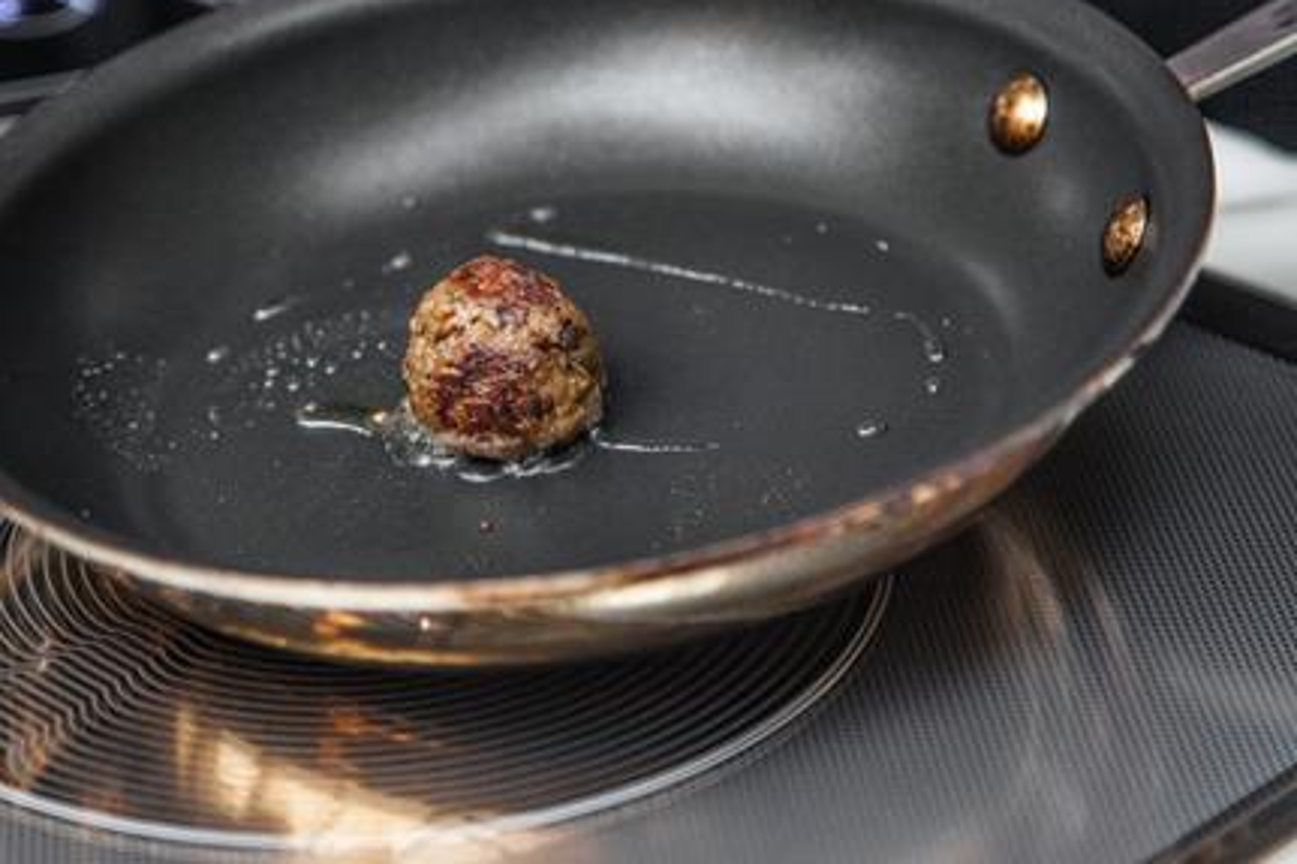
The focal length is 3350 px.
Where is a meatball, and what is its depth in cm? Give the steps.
Pixel: (501, 362)
Edge pixels: (425, 293), (579, 435)
Size in pixels = sqrt((579 - 425)**2 + (435 - 293)**2) = 209 px
Real size ~ 4.0 cm
Distance = focal length * real size / size in pixels = 3350 * 4.0 / 209 = 64.1 cm
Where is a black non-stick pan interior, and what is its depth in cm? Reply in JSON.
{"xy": [564, 158], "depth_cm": 75.6}
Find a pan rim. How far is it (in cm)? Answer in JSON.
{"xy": [513, 585], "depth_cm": 53.7}
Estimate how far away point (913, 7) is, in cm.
72.2
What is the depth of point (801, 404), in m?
0.663
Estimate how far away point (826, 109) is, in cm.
74.3
